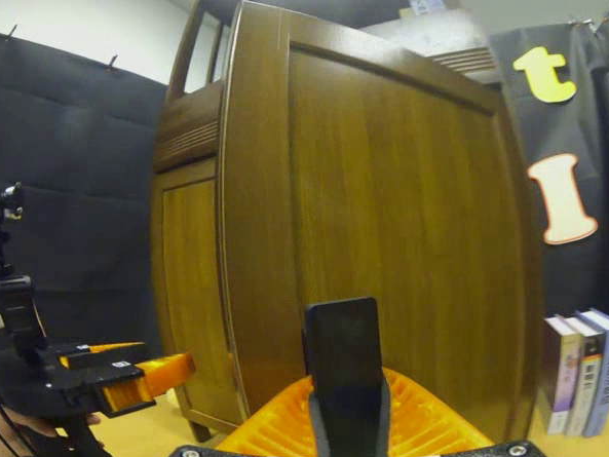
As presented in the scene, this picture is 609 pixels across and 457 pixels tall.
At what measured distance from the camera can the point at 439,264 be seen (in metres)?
0.209

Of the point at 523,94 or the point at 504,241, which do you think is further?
the point at 523,94

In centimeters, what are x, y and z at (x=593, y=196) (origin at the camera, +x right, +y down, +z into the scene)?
(83.2, -10.3, 68.3)

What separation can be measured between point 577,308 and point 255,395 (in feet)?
3.318

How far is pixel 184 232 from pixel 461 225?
37.4 centimetres

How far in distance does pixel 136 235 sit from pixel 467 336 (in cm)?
125.8

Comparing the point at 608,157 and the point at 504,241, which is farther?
the point at 608,157

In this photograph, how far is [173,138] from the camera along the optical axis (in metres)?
0.489

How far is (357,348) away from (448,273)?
0.380ft

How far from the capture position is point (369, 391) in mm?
120

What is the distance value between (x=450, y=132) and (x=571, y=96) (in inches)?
38.87

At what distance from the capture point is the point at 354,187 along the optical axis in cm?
18.7

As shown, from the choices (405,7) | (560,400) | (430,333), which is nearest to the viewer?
(430,333)

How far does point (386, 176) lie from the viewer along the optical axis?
7.78 inches

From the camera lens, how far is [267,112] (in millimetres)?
168

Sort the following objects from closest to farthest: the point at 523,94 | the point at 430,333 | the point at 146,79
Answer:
the point at 430,333 < the point at 523,94 < the point at 146,79

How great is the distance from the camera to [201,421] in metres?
0.452

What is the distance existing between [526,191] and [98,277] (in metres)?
1.262

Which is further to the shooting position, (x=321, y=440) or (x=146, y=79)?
(x=146, y=79)

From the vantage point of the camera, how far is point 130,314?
3.637 feet

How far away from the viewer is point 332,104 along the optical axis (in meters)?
0.185

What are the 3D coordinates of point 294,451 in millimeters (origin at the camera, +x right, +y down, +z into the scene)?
(-6, 77, 80)

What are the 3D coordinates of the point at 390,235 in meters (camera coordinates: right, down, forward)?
(0.052, 0.005, 0.195)
